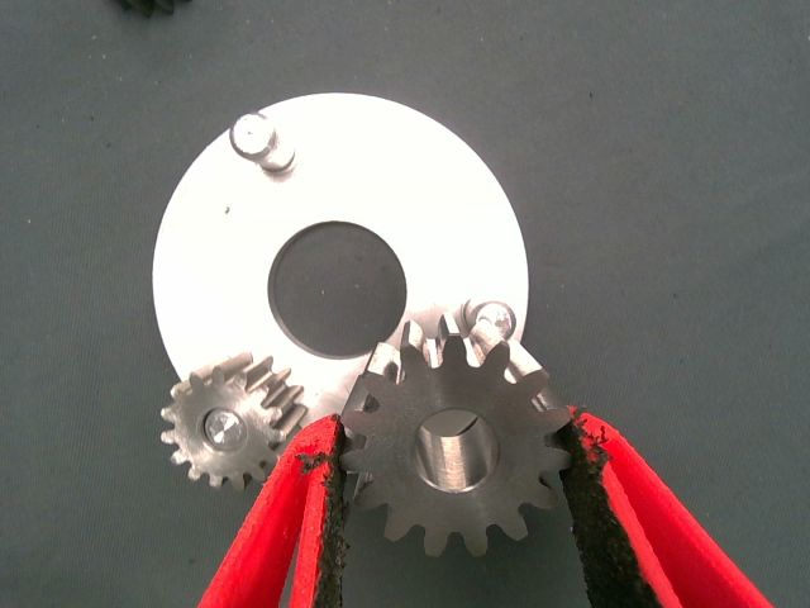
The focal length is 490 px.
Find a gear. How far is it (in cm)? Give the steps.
Position in the image: (234, 412)
Edges: (191, 479), (263, 360)
Size in pixels = √((263 − 191)² + (479 − 360)²) = 139 px
Real size ≈ 4.4 cm
Depth = focal length × real size / size in pixels = 490 × 4.4 / 139 = 15.5 cm
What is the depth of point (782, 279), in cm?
17.4
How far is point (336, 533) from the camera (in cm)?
7.4
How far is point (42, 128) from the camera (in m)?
0.181
